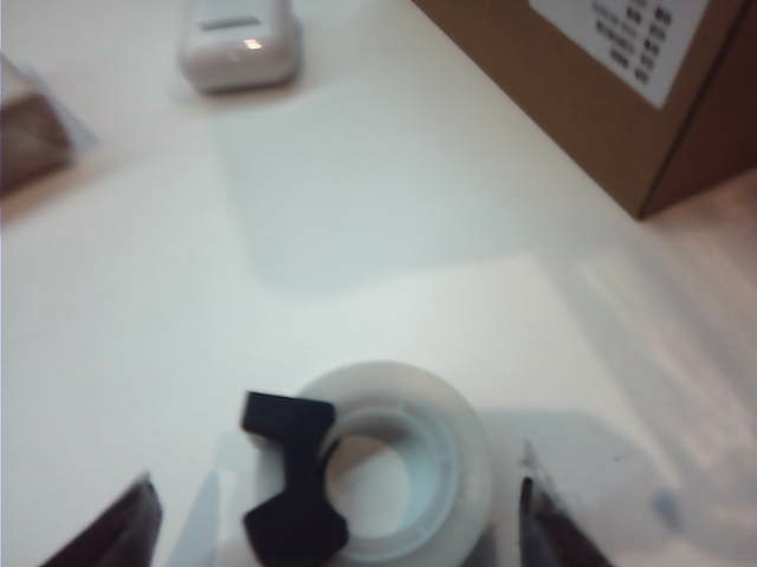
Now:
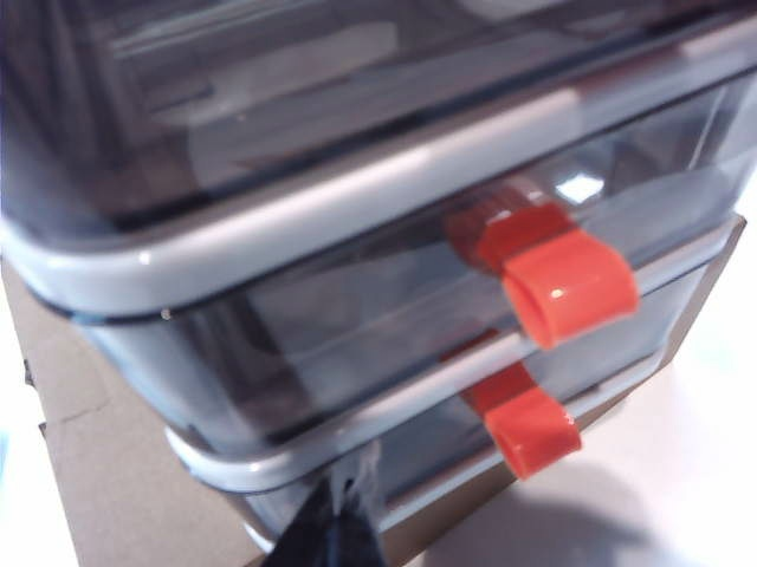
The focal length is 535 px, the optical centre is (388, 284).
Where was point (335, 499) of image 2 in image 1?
on the gripper
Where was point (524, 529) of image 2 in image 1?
out of view
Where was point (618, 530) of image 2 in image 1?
out of view
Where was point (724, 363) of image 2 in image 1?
out of view
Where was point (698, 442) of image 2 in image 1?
out of view
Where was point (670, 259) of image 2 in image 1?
out of view
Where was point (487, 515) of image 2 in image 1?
out of view
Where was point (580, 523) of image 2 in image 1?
out of view
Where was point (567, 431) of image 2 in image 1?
out of view
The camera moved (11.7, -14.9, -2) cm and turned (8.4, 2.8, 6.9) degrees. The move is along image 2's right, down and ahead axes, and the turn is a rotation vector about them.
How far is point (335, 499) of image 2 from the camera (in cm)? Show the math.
In image 1: it moves with the camera, so can't triangulate
Estimated depth: about 9.1 cm
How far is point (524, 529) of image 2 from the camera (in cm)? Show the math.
In image 1: out of view, so can't triangulate
Estimated depth: about 21.7 cm
